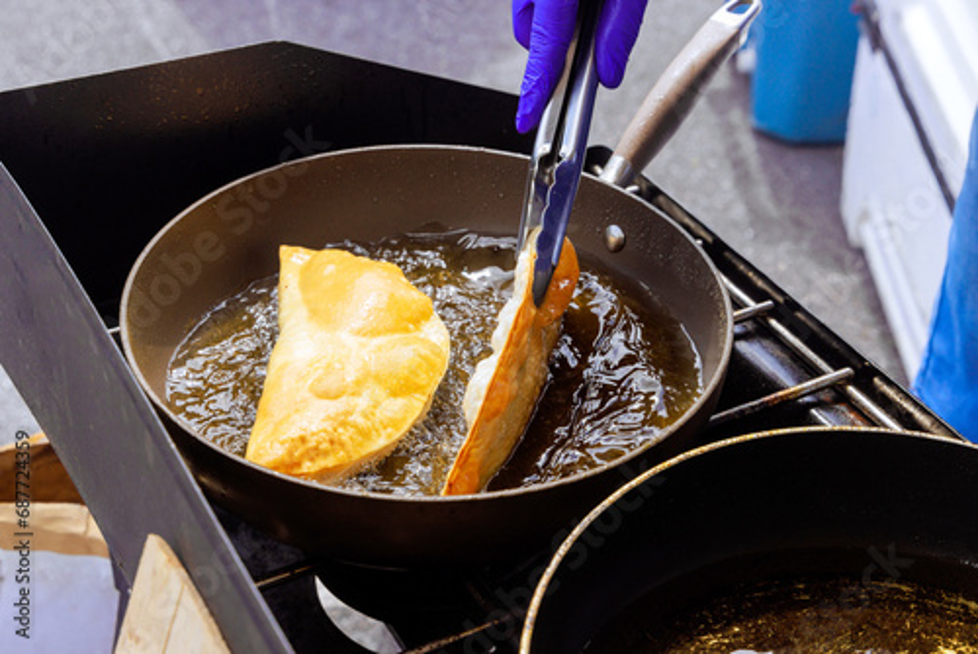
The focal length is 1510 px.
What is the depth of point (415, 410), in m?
0.76
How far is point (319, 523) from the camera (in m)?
0.67
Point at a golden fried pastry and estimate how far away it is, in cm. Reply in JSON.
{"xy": [511, 373], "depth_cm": 74.2}
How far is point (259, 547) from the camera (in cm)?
77.0
